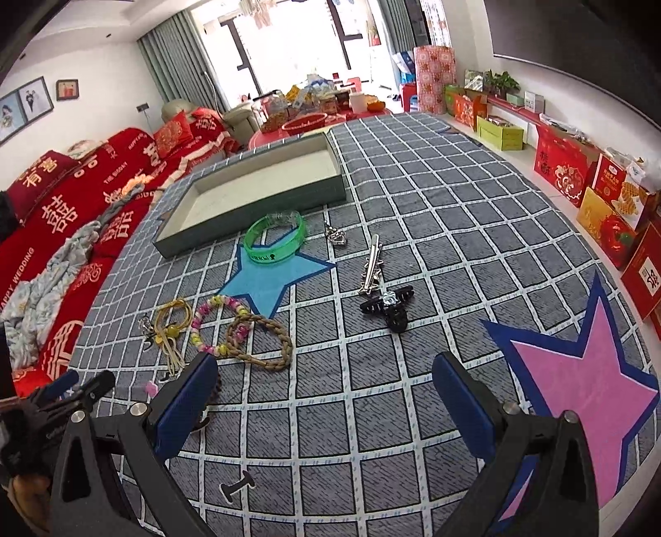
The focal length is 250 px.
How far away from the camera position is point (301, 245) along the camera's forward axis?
0.888 ft

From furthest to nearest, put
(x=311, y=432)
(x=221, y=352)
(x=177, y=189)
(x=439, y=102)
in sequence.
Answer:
(x=439, y=102) > (x=177, y=189) > (x=221, y=352) > (x=311, y=432)

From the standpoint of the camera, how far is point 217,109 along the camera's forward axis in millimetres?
2597

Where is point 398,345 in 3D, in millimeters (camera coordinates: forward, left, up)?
(173, -53, -46)

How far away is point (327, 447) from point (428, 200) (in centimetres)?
26.7

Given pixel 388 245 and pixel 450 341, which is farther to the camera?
pixel 388 245

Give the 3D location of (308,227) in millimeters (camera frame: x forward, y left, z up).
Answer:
(289, 18, 63)

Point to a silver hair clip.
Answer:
(370, 266)

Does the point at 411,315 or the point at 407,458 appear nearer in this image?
the point at 407,458

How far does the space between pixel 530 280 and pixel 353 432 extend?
0.19 metres

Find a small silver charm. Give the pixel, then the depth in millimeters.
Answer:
(336, 237), 260 millimeters

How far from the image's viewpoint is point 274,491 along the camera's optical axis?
0.12 m

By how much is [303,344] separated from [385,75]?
4.45 meters

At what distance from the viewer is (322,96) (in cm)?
111.9

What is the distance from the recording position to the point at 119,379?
0.706ft

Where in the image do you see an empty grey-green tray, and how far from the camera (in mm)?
(264,206), 299 mm

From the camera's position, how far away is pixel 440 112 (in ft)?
6.49

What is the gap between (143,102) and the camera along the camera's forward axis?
1.90 meters

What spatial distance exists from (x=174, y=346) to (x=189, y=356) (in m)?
0.02

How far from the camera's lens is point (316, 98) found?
1.13 meters
